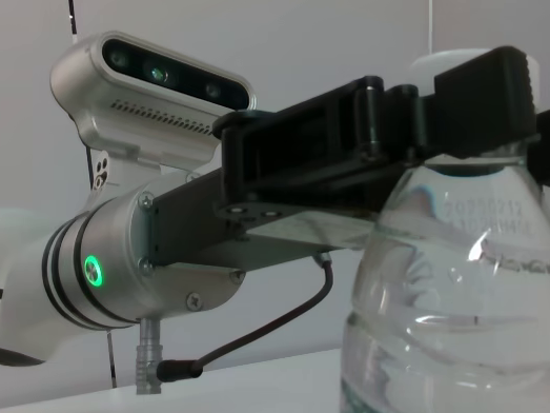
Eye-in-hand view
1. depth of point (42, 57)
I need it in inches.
About 26.0 in.
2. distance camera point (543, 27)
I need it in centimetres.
About 61.2 cm.
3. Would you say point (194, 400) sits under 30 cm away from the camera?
No.
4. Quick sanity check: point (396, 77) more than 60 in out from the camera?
No.
